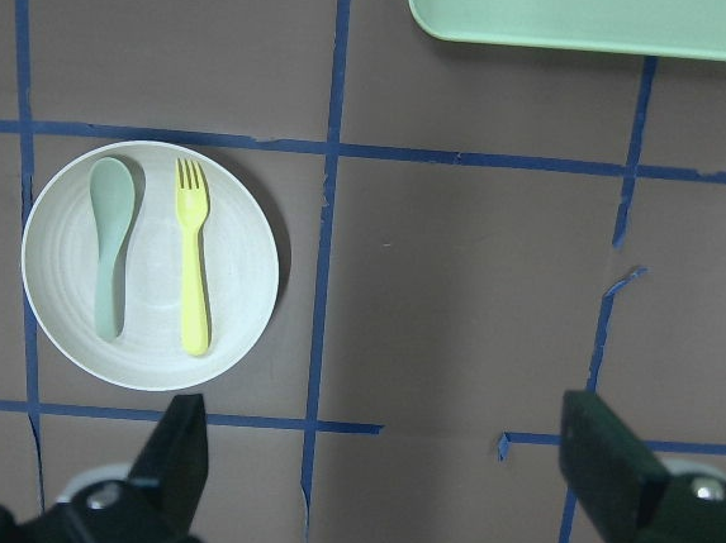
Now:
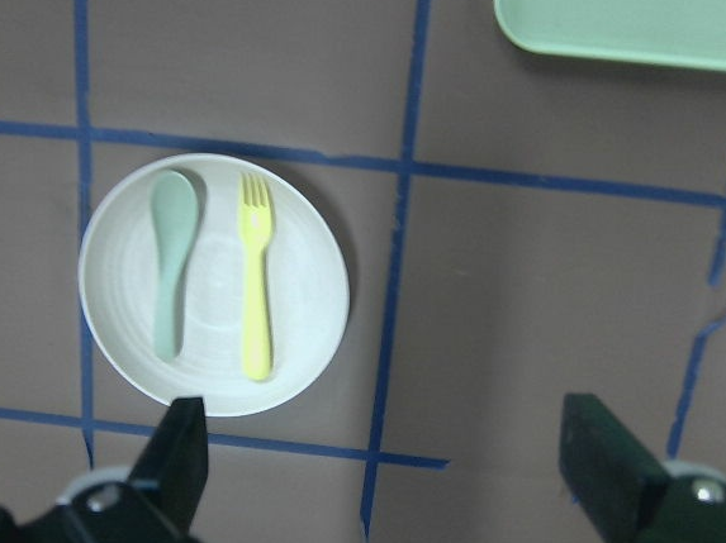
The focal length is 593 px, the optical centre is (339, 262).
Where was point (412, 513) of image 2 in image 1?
[352, 479]
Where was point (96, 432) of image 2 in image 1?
[43, 415]
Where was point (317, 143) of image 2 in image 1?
[246, 128]
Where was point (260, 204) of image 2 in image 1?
[195, 186]
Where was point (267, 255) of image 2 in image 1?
[203, 234]
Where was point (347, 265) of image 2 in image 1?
[278, 241]
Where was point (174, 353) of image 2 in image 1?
[115, 333]
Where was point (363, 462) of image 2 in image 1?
[301, 432]
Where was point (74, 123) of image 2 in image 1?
[16, 117]
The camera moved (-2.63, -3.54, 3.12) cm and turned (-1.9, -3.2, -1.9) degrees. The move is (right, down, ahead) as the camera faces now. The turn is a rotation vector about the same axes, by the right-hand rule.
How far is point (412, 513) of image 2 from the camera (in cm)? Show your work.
Match in image 1: (352, 479)
Lens distortion: small
With the camera's turn undone = (352, 479) rotated by (1.9, 3.2, 1.9) degrees = (378, 458)
Parallax in y = 458 - 513 = -55 px
Pixels from centre = 458 - 262 = 196 px
Depth = (focal length * move down - pixels from centre * move ahead) / parallax = (593 * (-3.54) - 196 * 3.12) / (-55) = (-2099.22 - 611.52) / (-55) = -2710.74 / (-55) = 49.3 cm
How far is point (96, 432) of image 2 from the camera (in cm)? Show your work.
Match in image 1: (43, 415)
Lens distortion: small
With the camera's turn undone = (43, 415) rotated by (1.9, 3.2, 1.9) degrees = (81, 382)
Parallax in y = 382 - 432 = -50 px
Pixels from centre = 382 - 262 = 120 px
Depth = (focal length * move down - pixels from centre * move ahead) / parallax = (593 * (-3.54) - 120 * 3.12) / (-50) = (-2099.22 - 374.4) / (-50) = -2473.62 / (-50) = 49.5 cm
